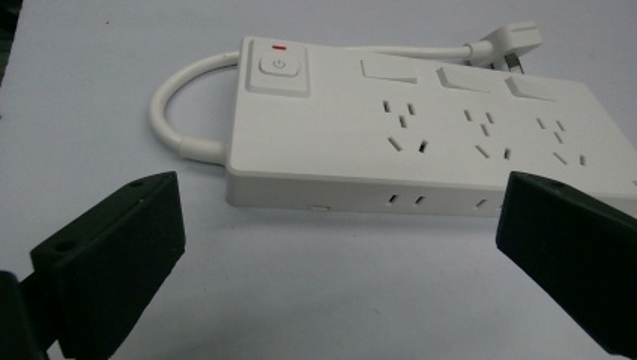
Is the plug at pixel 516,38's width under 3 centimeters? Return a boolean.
true
